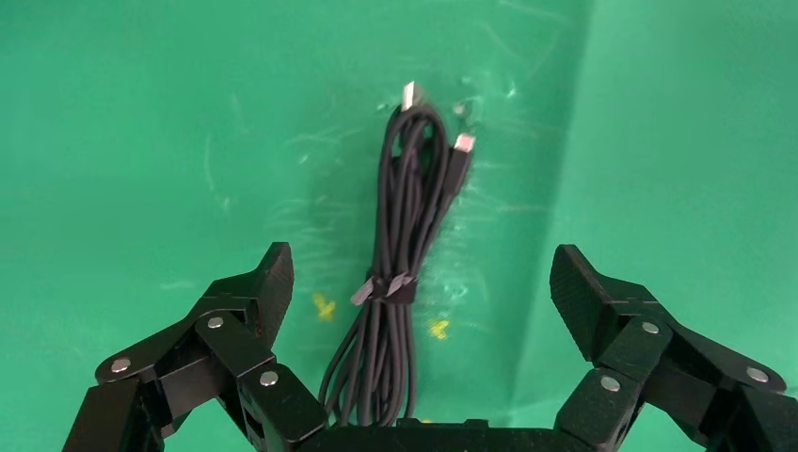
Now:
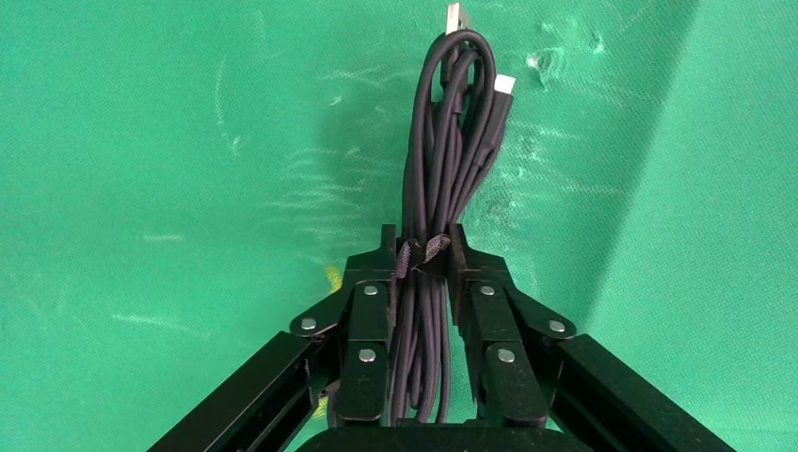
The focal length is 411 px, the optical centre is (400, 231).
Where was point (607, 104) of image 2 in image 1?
[523, 138]
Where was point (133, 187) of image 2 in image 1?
[146, 247]
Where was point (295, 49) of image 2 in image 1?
[265, 121]
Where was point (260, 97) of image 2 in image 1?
[241, 163]
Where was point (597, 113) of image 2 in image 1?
[516, 146]
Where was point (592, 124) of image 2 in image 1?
[513, 155]
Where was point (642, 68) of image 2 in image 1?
[548, 105]
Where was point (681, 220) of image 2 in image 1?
[598, 225]
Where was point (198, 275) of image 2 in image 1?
hidden
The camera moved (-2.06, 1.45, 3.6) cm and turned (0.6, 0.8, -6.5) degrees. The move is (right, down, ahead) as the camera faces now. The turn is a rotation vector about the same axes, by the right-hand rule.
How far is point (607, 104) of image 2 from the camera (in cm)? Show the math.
Same point in image 1: (523, 138)
Lens distortion: small
Corrected for the turn = (523, 138) rotated by (-0.6, -0.8, 6.5) degrees = (526, 157)
Parallax in x = 526 - 607 = -81 px
Pixels from centre = 526 - 400 = 126 px
Depth = (focal length * move right - pixels from centre * move ahead) / parallax = (411 * (-2.06) - 126 * 3.6) / (-81) = (-846.66 - 453.6) / (-81) = -1300.26 / (-81) = 16.1 cm
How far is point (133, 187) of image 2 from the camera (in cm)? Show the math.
Same point in image 1: (146, 247)
Lens distortion: small
Corrected for the turn = (146, 247) rotated by (-0.6, -0.8, 6.5) degrees = (138, 222)
Parallax in y = 222 - 187 = 35 px
Pixels from centre = 222 - 231 = -9 px
Depth = (focal length * move down - pixels from centre * move ahead) / parallax = (411 * 1.45 - (-9) * 3.6) / 35 = (595.95 - (-32.4)) / 35 = 628.35 / 35 = 18.0 cm
